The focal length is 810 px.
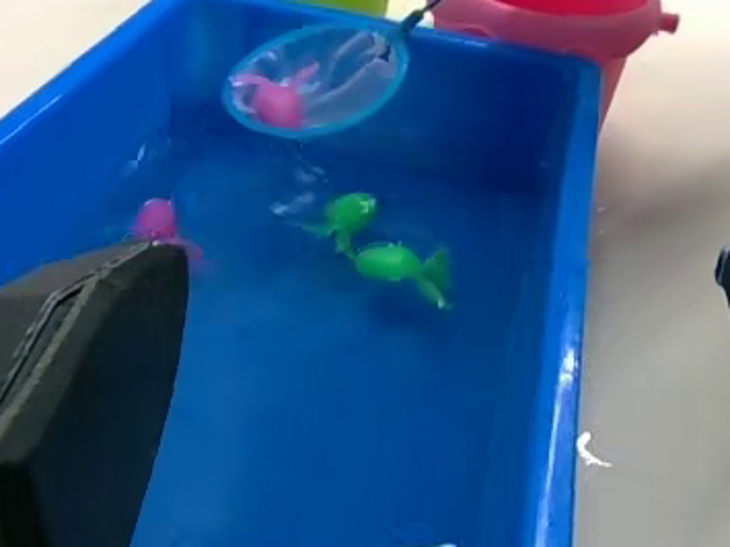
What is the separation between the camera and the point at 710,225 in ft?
1.271

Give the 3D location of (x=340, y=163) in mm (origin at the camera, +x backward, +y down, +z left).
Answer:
(-371, -51, 12)

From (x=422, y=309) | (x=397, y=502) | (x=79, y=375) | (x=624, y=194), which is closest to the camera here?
(x=79, y=375)

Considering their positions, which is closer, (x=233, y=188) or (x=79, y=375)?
(x=79, y=375)

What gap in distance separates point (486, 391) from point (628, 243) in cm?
13.2

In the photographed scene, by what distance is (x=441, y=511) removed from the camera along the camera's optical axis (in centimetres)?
24.3

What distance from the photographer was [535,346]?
22.9 cm

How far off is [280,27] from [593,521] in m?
0.238

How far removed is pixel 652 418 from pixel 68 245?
0.221m

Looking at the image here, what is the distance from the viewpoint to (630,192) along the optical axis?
1.326 ft

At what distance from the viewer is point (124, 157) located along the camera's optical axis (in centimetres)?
33.4

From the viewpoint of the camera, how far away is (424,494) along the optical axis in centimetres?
24.7

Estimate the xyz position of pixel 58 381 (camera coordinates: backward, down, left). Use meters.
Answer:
(-0.066, 0.008, 0.024)

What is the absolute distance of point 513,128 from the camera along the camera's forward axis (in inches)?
13.42

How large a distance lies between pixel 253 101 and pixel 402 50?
6.5cm

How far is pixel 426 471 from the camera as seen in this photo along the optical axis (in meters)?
0.253

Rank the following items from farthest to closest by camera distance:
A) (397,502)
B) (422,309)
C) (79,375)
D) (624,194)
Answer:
1. (624,194)
2. (422,309)
3. (397,502)
4. (79,375)

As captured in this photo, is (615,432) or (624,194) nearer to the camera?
(615,432)

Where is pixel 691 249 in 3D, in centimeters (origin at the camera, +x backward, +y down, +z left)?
(-37.0, -1.1, -15.5)

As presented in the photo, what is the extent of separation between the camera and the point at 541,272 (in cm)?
26.0

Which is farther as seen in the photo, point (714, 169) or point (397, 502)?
point (714, 169)

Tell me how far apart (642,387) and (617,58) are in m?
0.142

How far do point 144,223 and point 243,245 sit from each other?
0.129 feet
